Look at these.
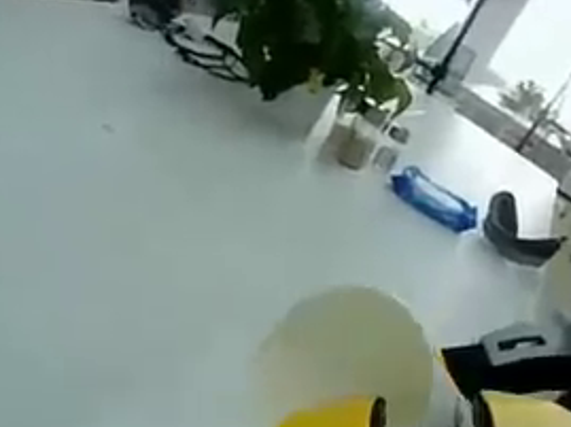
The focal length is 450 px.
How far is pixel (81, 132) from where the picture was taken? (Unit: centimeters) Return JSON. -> {"estimate_cm": 54.7}
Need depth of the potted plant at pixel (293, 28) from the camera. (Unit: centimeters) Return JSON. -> {"estimate_cm": 67.2}
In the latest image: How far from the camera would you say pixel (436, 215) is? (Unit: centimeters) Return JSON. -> {"estimate_cm": 78.2}
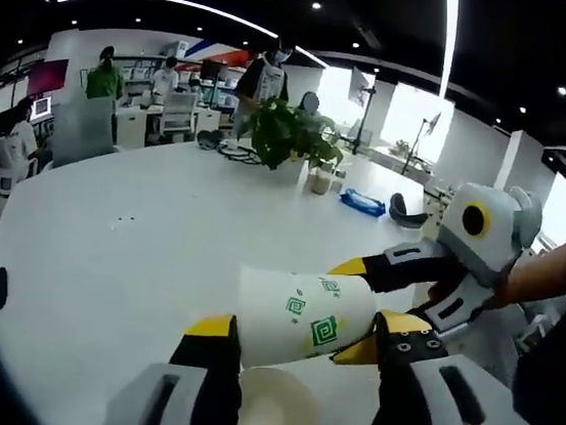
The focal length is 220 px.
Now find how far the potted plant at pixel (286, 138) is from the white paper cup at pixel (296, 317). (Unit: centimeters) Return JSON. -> {"estimate_cm": 65.1}
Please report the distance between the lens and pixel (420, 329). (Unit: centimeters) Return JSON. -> {"estimate_cm": 7.3}
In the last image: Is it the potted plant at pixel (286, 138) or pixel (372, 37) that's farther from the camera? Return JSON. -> {"estimate": "pixel (372, 37)"}
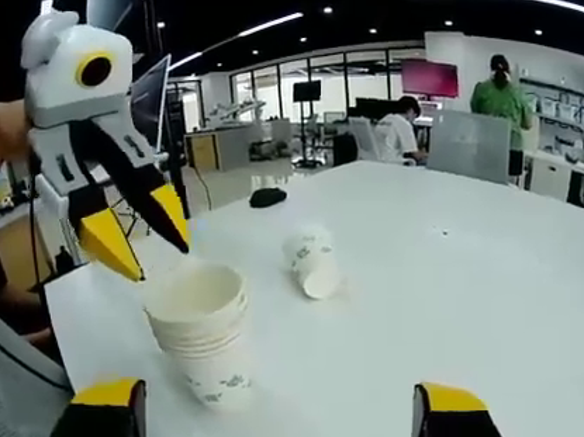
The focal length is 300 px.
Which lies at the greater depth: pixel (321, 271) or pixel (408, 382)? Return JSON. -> {"estimate": "pixel (321, 271)"}
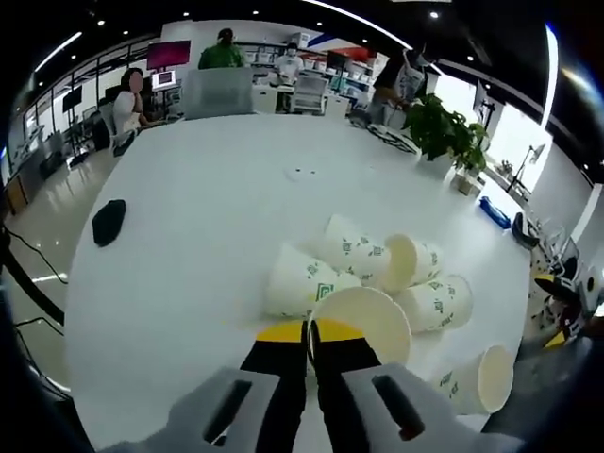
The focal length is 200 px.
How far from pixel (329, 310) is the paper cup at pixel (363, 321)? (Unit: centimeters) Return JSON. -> {"estimate_cm": 2.7}
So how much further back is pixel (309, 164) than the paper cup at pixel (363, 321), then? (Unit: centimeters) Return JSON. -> {"estimate_cm": 34.6}
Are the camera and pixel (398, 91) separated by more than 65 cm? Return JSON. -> {"estimate": true}
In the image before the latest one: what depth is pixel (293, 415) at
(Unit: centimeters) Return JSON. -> {"estimate_cm": 20.7}
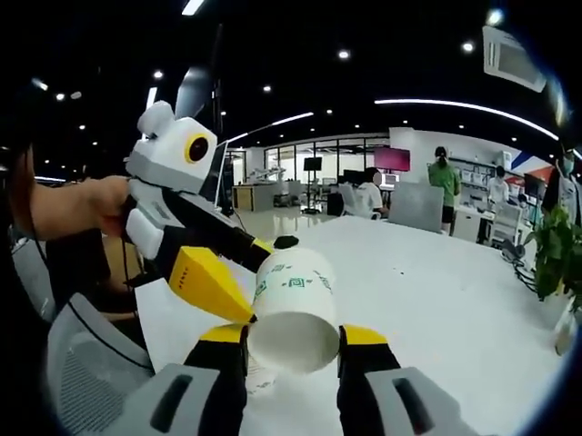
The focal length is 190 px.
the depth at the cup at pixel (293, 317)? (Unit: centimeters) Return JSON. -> {"estimate_cm": 8.8}
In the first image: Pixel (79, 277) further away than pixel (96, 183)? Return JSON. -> {"estimate": false}
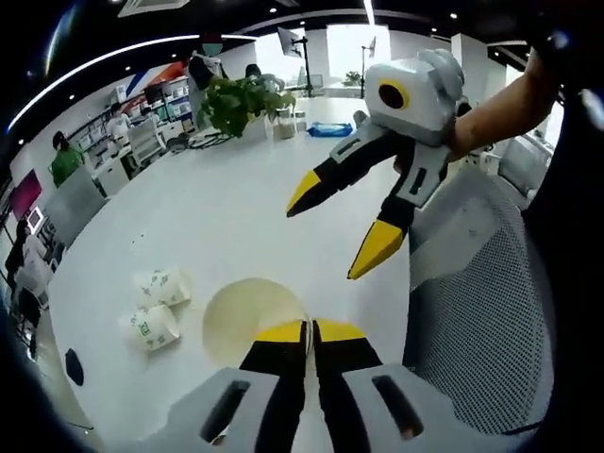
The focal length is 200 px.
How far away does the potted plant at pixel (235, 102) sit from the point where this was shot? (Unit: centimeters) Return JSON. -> {"estimate_cm": 56.5}
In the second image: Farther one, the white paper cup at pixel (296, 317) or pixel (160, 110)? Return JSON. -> {"estimate": "pixel (160, 110)"}
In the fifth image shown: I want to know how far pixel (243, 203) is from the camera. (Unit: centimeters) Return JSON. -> {"estimate_cm": 503.2}
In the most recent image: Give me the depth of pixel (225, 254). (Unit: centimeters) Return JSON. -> {"estimate_cm": 33.6}
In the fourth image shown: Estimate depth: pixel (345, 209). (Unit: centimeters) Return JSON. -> {"estimate_cm": 35.9}
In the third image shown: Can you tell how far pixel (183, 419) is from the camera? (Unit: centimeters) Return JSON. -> {"estimate_cm": 19.9}
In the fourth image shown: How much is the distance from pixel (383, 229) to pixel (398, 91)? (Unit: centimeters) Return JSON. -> {"estimate_cm": 142.1}
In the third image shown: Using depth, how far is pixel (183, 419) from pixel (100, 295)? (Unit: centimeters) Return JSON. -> {"estimate_cm": 28.0}
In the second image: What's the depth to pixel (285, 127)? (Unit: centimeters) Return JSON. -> {"estimate_cm": 67.7}
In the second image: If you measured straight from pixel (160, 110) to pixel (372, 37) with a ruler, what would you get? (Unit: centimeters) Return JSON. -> {"estimate_cm": 400.3}
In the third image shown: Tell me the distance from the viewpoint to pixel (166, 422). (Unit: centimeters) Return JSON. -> {"estimate_cm": 19.5}
